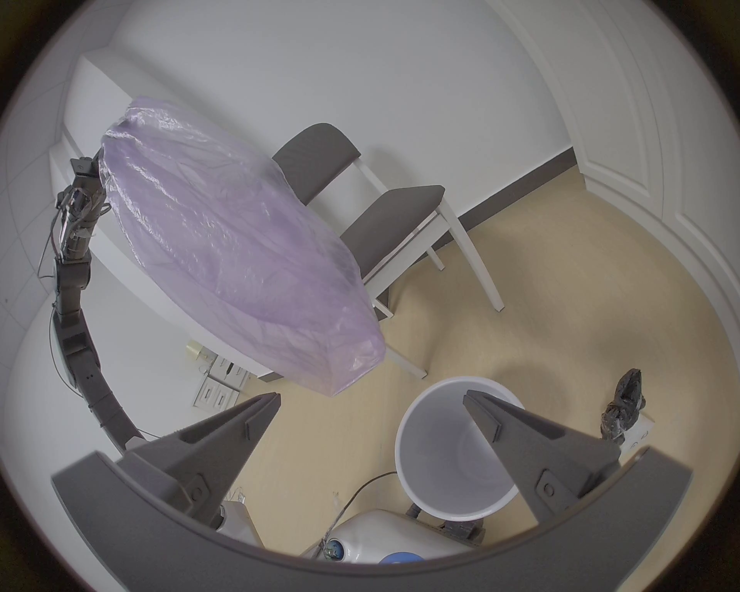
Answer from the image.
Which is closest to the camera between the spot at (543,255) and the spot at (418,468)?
The spot at (418,468)

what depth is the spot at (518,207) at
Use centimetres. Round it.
About 73 cm

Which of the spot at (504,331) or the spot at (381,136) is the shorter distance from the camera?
The spot at (504,331)

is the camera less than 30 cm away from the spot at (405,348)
No

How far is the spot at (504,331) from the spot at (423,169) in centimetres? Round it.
About 70 cm

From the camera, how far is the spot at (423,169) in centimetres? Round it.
About 74 cm

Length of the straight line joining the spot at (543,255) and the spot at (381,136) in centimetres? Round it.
About 75 cm

